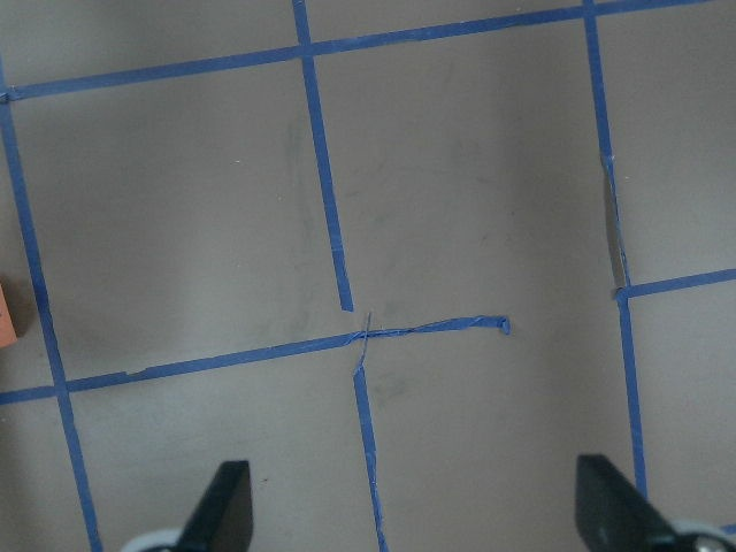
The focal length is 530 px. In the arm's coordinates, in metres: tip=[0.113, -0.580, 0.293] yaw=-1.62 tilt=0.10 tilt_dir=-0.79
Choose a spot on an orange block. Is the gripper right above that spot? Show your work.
Orange block: pixel (8, 338)
Where the gripper would land: (363, 336)
Error right in the image ≈ -0.273 m
Error up in the image ≈ 0.010 m
Image right, in the arm's axes = (cos(yaw), sin(yaw)) = (cos(-1.62), sin(-1.62)) = (-0.049, -0.999)
Image up, in the arm's axes = (-sin(yaw), cos(yaw)) = (0.999, -0.049)
Move = error right × image right + error up × image up = -0.273 × (-0.049, -0.999) + 0.010 × (0.999, -0.049) = (0.023, 0.272) m
New position = tip + move = (0.113, -0.580) + (0.023, 0.272) = (0.136, -0.308) m
Distance to move = √(0.023² + 0.272²) = 0.273 m
Lined up (within 0.02 m)? 0.273 ≥ 0.02, so no
